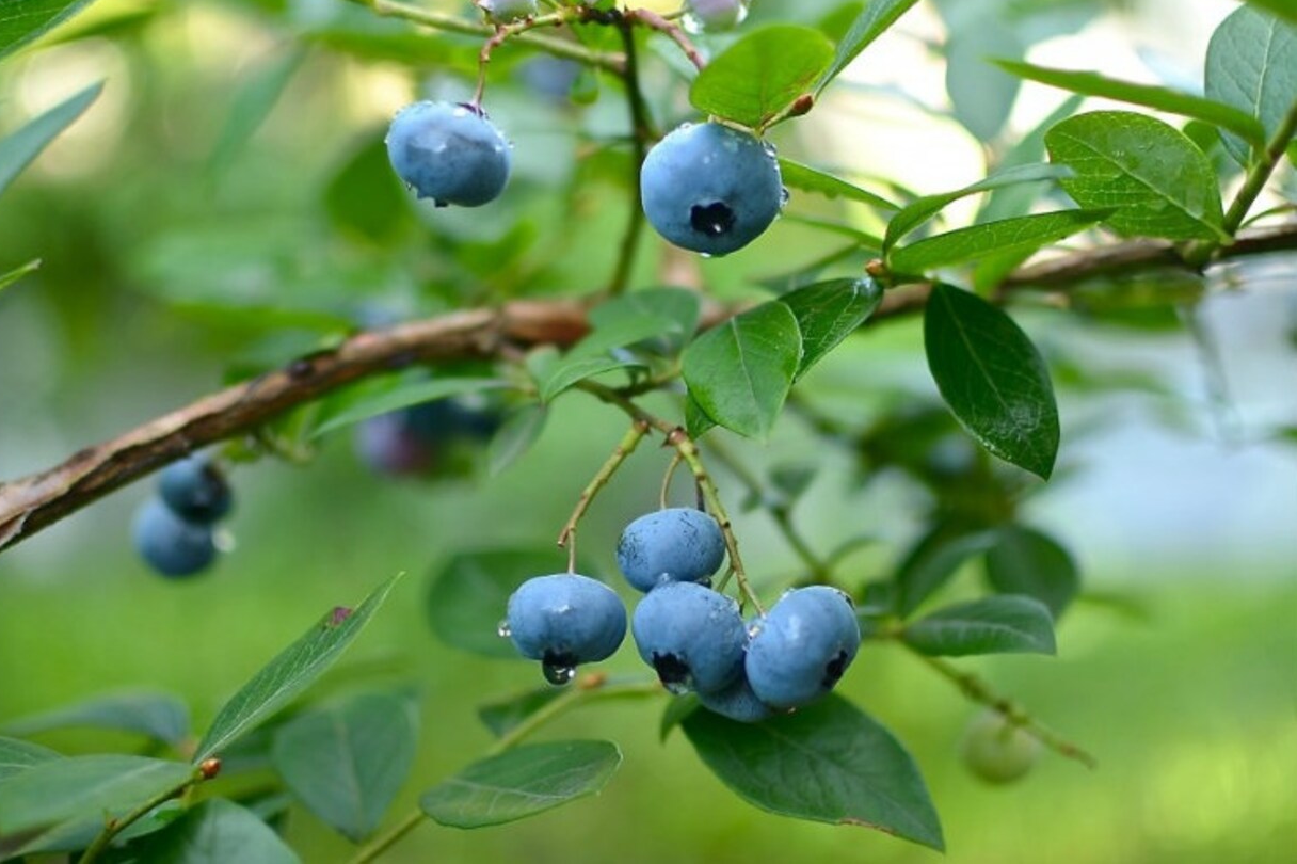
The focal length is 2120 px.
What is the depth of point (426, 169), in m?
0.231
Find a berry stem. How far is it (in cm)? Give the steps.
Position in the image: (598, 484)
Opposite edges: (561, 547), (639, 419)
Span in the image = √((639 - 561)² + (547 - 419)²) = 150 px
Real span ≈ 1.7 cm
Distance from the camera = focal length × real span / span in the image = 2120 × 1.7 / 150 = 24.0 cm
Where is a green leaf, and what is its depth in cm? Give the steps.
Position in the image: (1141, 96)
Opposite edges: (997, 60), (1264, 134)
Span in the image = √((1264 - 997)² + (134 - 60)²) = 277 px
Real span ≈ 2.7 cm
Distance from the camera = focal length × real span / span in the image = 2120 × 2.7 / 277 = 20.7 cm
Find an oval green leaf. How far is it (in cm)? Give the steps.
Position in the image: (819, 770)
Opposite edges: (682, 725), (937, 812)
Span in the image = √((937 - 682)² + (812 - 725)²) = 269 px
Real span ≈ 3.1 cm
Distance from the camera = focal length × real span / span in the image = 2120 × 3.1 / 269 = 24.4 cm
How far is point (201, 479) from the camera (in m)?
0.305
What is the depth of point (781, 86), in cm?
21.4
